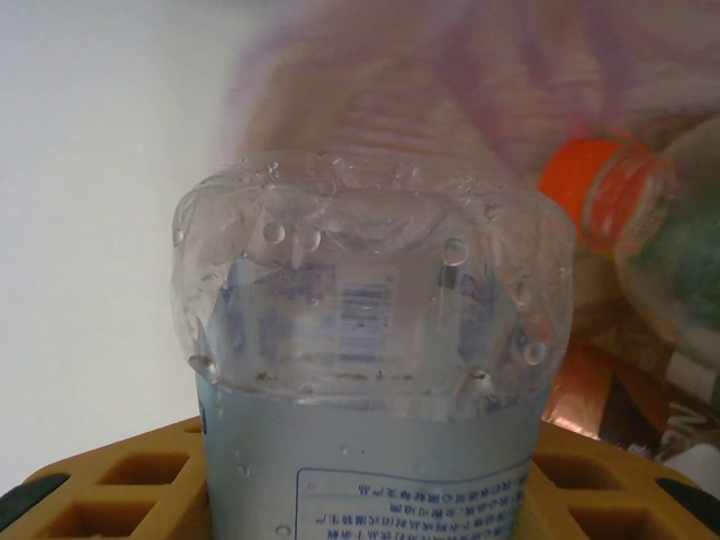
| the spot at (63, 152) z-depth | 25.6 cm. |
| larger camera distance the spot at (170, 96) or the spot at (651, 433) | The spot at (170, 96). |
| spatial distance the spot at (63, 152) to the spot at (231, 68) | 11.0 cm. |
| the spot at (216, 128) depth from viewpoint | 28.5 cm. |
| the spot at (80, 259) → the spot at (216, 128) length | 11.7 cm. |
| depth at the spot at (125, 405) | 29.8 cm. |
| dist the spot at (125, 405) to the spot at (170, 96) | 20.4 cm. |
